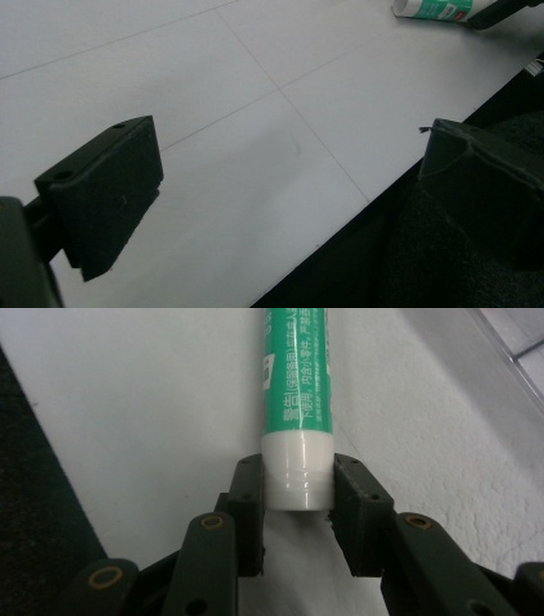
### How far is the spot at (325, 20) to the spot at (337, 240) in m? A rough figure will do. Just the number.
0.19

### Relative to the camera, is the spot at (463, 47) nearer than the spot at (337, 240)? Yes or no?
no

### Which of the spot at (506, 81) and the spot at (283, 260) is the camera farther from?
spot at (506, 81)

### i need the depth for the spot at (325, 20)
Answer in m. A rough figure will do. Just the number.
0.25

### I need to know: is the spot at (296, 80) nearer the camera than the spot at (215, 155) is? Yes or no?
no

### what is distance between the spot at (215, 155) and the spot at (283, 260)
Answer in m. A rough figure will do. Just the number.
0.08

